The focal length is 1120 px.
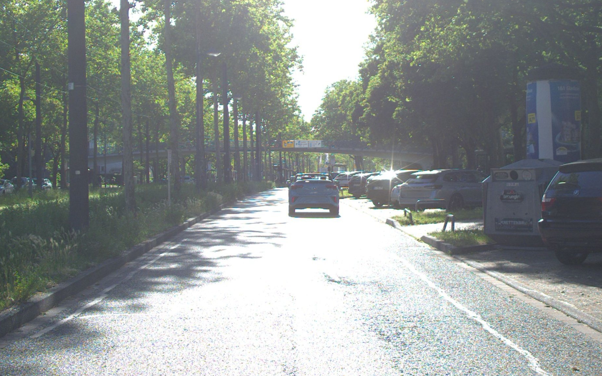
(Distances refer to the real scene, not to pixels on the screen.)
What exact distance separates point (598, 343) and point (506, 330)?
1.00 m

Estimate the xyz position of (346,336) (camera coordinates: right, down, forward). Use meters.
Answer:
(0.43, 1.39, 10.60)

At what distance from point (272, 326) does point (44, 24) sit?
5159cm

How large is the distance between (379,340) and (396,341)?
179 millimetres

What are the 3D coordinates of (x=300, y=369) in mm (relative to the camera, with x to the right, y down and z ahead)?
(-1, 1414, 8793)

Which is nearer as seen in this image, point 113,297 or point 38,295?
point 38,295

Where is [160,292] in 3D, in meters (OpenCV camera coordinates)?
(-1.78, 1.32, 14.23)

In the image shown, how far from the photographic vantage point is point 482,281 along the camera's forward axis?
16179mm

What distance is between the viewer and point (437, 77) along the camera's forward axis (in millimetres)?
57481

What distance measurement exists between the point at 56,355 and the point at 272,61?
66.2 m

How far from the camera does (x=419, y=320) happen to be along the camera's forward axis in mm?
11839

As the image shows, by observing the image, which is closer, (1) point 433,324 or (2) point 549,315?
(1) point 433,324

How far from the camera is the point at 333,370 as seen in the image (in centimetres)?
878

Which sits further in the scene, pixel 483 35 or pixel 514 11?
pixel 483 35

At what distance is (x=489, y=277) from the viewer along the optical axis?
16820 mm

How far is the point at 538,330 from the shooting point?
1117 centimetres

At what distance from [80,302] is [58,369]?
14.6 ft

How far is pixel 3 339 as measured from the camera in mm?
9900

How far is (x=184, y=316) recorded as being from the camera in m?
12.0

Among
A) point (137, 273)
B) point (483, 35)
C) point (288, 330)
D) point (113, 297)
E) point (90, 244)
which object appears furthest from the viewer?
point (483, 35)

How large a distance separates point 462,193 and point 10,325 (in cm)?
2739

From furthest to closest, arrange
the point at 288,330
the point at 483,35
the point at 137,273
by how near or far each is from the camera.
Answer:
the point at 483,35, the point at 137,273, the point at 288,330

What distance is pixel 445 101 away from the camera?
57.4 m
